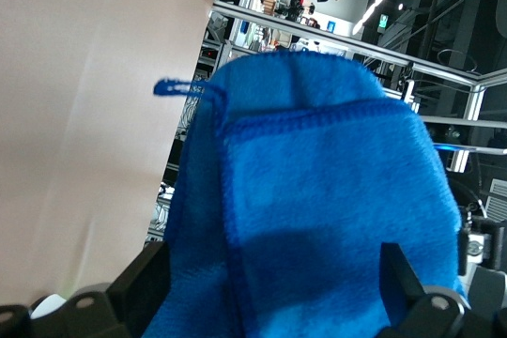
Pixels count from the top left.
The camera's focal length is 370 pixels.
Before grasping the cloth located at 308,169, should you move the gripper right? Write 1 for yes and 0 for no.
1

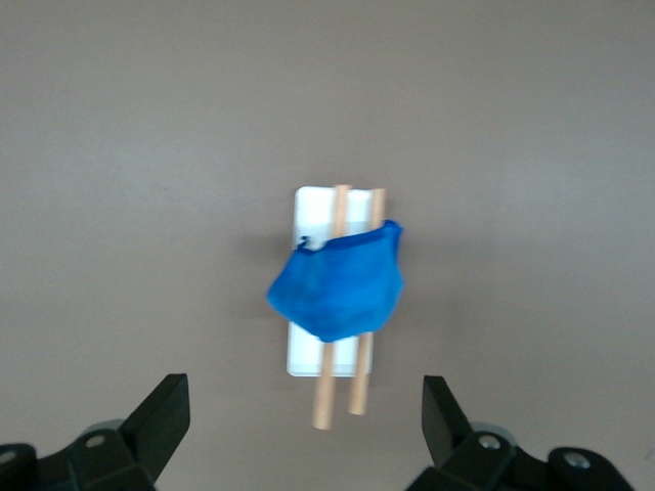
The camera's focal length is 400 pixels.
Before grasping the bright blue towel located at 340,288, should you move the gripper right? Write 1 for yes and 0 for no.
1

